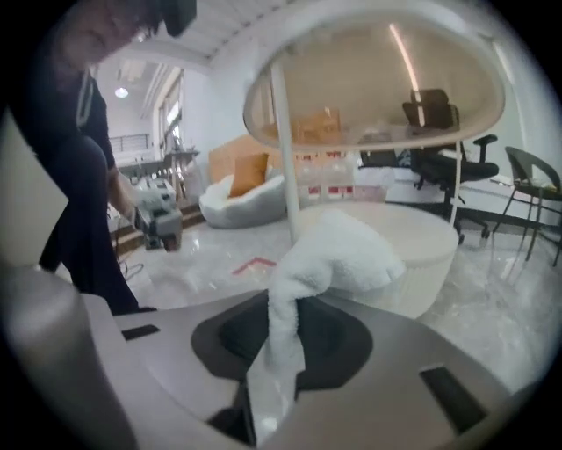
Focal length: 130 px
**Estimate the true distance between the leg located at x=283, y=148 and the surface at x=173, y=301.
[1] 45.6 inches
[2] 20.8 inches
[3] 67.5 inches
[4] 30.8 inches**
[2] 20.8 inches

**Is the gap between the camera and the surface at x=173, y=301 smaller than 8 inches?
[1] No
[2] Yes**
[1] No

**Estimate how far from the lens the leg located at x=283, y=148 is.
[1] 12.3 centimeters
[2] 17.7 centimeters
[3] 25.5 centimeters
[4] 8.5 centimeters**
[1] 12.3 centimeters

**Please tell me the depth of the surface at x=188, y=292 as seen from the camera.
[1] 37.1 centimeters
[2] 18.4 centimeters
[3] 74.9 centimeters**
[1] 37.1 centimeters

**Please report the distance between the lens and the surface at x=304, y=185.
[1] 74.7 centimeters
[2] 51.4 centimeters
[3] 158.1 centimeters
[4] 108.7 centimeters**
[4] 108.7 centimeters

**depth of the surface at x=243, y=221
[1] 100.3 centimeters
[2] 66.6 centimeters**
[1] 100.3 centimeters

